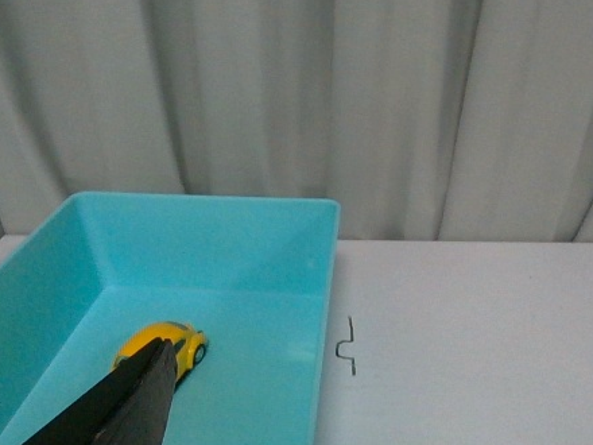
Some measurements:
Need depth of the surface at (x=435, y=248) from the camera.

The camera is 59.6 cm from the surface at (x=435, y=248).

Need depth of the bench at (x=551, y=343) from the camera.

The camera is 46.5 cm from the bench at (x=551, y=343).

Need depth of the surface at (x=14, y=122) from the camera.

The camera is 49.8 cm from the surface at (x=14, y=122).

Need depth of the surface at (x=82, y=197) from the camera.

The camera is 49.2 cm from the surface at (x=82, y=197).

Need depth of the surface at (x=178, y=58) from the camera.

The camera is 48.4 cm from the surface at (x=178, y=58).

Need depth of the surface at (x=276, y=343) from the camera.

The camera is 46.2 cm from the surface at (x=276, y=343).

